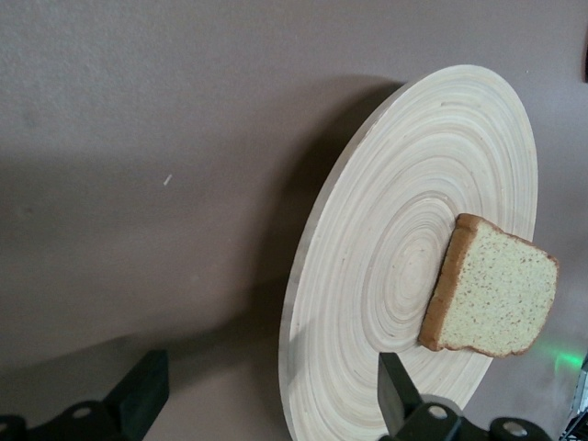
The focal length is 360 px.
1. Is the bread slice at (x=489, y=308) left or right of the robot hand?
Right
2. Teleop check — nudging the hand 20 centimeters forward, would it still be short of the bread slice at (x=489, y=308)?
No
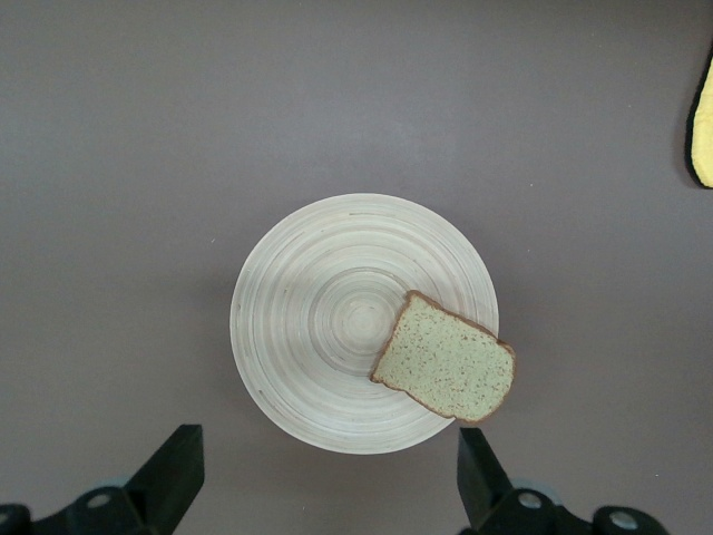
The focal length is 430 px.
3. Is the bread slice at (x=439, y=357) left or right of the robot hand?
Right
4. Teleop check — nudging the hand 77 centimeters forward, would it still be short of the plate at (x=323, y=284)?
No
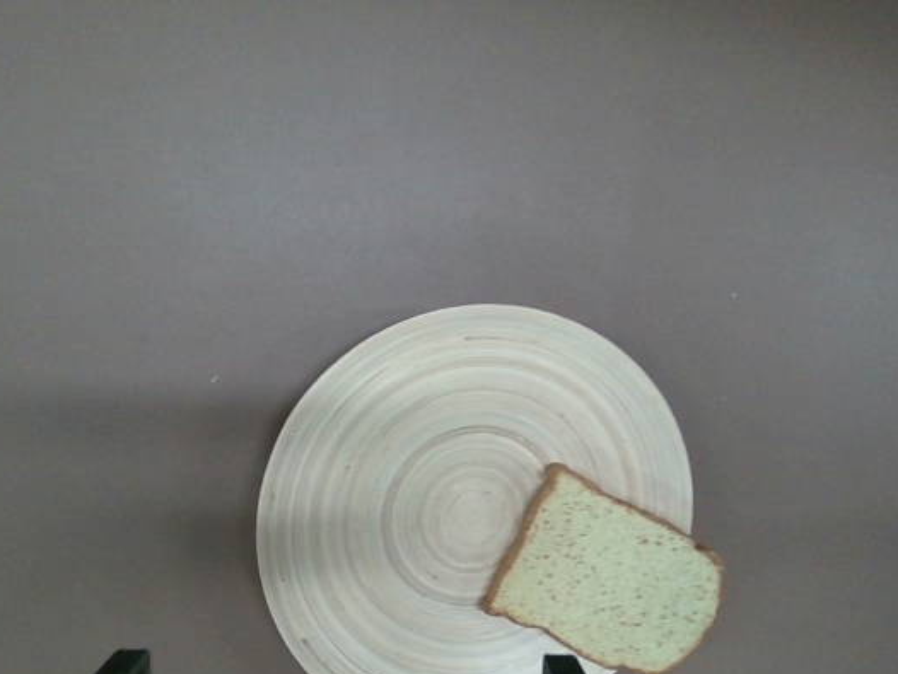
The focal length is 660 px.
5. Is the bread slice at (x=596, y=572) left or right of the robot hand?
Right
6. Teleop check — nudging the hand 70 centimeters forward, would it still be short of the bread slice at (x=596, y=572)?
No
